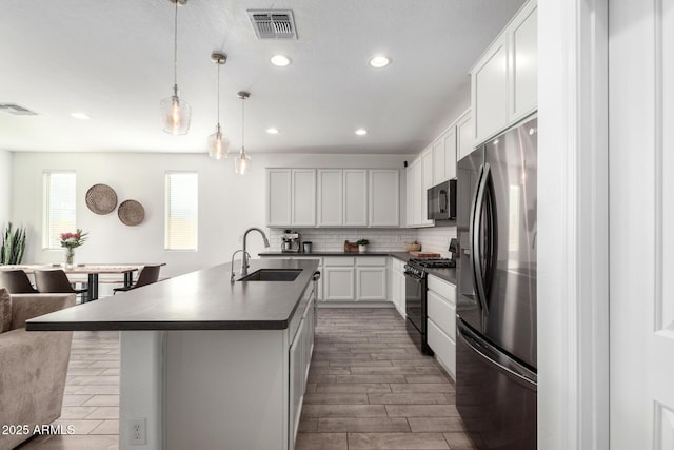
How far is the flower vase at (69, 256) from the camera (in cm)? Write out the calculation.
Endpoints: (70, 247), (70, 268)
Real size ≈ 28.9 cm
Size in the image = 268 − 247 = 21 px
Focal length ≈ 350 px
Depth = focal length × real size ÷ size in the image = 350 × 28.9 ÷ 21 = 481.7 cm
